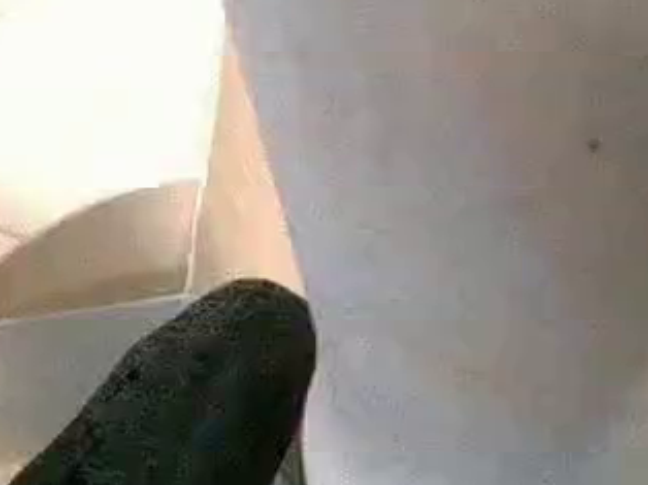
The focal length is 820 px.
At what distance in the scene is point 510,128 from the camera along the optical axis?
0.041 metres

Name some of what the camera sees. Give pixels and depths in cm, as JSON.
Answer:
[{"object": "white tapered leg", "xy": [580, 174], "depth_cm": 4.1}]

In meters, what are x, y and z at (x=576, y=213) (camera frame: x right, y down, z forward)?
(0.014, -0.002, 0.042)

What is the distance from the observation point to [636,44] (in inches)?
1.45

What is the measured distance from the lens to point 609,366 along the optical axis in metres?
0.048

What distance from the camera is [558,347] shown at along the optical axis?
48 millimetres

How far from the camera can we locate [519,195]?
0.043 metres

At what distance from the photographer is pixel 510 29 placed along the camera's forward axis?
38 millimetres

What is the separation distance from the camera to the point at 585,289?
0.045 meters

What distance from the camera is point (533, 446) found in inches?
2.13

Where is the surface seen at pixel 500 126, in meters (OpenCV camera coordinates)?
(0.009, -0.006, 0.041)
